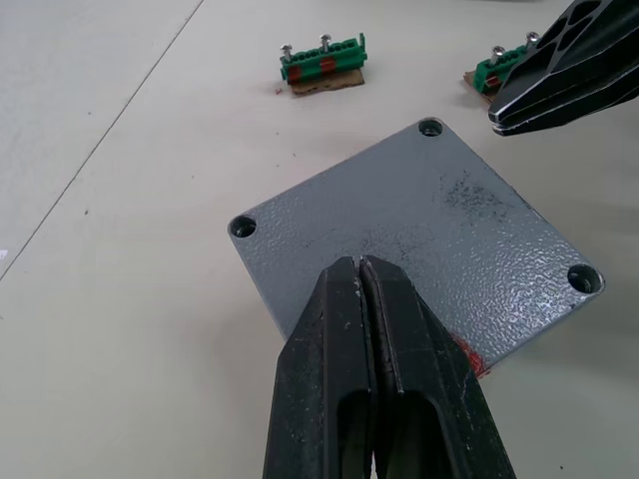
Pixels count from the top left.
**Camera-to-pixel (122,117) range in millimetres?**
about 231 mm

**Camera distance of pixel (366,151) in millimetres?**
about 129 mm

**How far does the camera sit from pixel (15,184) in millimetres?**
about 215 mm

